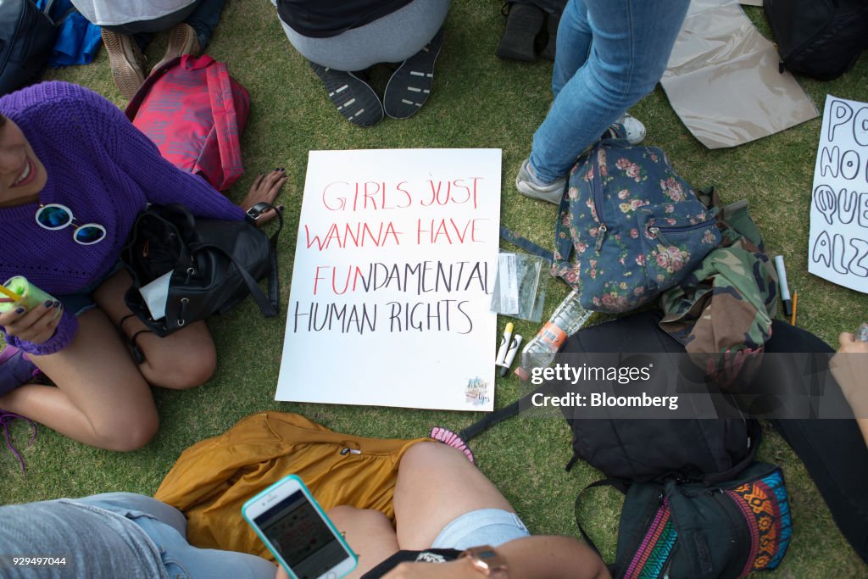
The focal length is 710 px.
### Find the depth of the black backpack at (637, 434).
5 feet

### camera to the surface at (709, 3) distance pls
6 feet

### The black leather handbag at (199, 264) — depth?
5 feet

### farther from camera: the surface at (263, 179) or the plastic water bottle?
the surface at (263, 179)

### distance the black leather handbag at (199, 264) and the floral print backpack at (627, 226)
3 feet

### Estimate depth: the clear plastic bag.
6 feet

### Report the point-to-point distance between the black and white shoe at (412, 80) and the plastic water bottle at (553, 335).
3 feet

